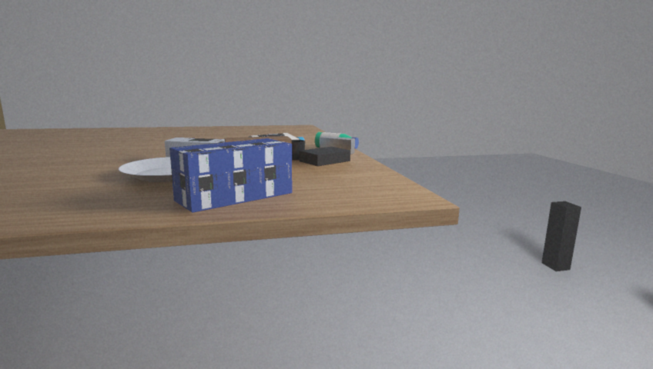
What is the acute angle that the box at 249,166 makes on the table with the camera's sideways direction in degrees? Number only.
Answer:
39
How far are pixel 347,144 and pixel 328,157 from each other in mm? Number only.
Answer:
141
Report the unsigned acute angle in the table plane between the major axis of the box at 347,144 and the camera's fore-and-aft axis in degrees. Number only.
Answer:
63
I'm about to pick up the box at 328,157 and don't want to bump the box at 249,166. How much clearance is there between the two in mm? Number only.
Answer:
179
